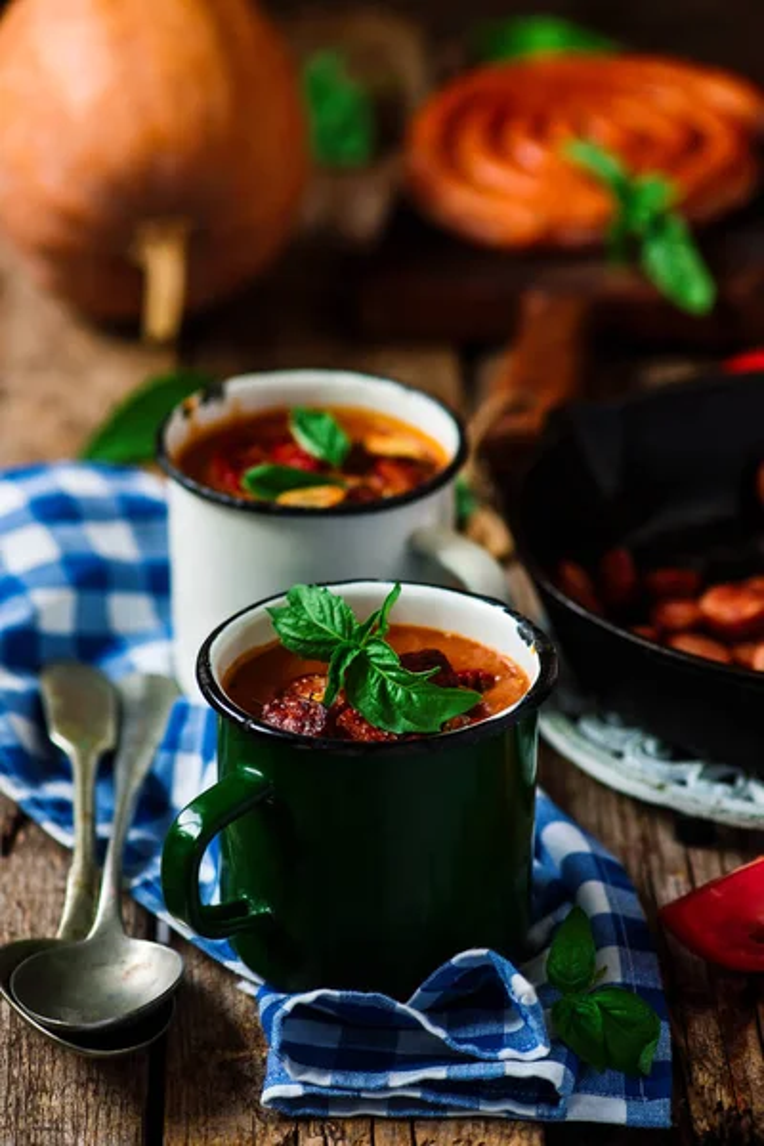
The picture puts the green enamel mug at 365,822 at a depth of 60.4 centimetres.
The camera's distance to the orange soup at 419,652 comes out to 63.7 centimetres.
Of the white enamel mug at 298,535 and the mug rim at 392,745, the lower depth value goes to the mug rim.
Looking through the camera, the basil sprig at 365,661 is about 61.5 centimetres away.
